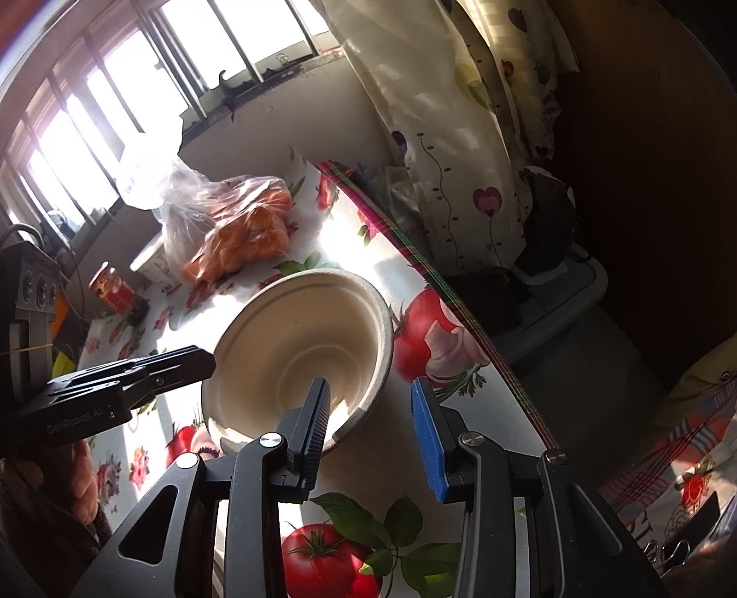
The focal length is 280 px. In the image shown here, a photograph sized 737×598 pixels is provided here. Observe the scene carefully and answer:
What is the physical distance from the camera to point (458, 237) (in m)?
0.398

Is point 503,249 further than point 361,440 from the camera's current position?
Yes

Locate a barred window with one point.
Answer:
(138, 106)

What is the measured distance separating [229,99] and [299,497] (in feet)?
2.242

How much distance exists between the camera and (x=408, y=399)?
6.49 inches

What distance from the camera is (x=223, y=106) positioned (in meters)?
0.428

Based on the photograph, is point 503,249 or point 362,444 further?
point 503,249

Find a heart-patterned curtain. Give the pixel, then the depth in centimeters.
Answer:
(461, 138), 30.5 centimeters

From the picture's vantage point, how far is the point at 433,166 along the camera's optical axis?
351 millimetres

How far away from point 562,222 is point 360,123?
0.474 meters

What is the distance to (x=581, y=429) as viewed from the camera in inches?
20.79

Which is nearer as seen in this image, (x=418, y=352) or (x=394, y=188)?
(x=418, y=352)

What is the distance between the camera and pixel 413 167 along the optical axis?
36.6cm

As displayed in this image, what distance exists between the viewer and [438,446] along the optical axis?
76 millimetres

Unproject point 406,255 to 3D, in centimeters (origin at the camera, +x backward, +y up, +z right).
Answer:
(-21.1, 4.3, 2.9)

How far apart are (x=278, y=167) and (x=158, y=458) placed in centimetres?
57.6

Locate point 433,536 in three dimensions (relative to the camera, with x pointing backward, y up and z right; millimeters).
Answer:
(-109, -116, 34)

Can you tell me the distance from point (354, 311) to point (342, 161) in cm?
52.0

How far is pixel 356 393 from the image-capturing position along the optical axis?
17.4 cm
